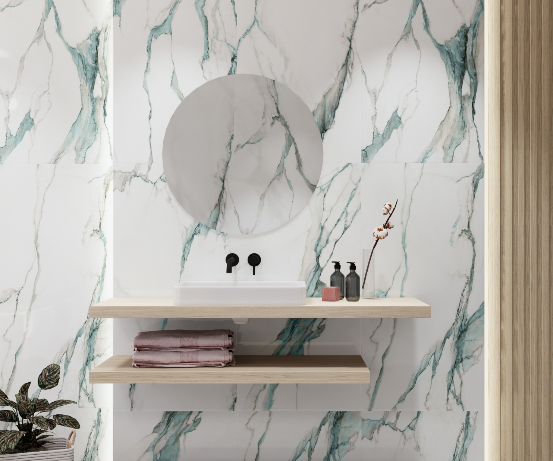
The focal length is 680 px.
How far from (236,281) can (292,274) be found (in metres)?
0.27

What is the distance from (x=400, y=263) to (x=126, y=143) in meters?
1.44

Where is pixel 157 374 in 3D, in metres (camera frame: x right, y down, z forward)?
(-0.50, 0.61, 2.91)

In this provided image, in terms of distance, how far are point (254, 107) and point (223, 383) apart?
131 centimetres

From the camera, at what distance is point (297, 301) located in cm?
293

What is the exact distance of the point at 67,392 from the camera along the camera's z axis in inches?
135

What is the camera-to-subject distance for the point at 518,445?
3308 millimetres

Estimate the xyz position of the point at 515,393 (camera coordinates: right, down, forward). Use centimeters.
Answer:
(116, 79, 330)

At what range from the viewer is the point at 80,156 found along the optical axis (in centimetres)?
341

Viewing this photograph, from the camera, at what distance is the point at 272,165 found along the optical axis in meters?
3.30

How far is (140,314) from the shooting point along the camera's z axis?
2881mm

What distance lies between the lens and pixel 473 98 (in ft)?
10.7

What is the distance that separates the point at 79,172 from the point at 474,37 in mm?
2042

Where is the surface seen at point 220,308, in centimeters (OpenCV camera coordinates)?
(-23, 32, 286)

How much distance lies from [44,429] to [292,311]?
46.9 inches

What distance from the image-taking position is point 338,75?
3288 mm

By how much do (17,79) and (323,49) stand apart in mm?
1519

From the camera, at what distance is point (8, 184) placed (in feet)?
11.2
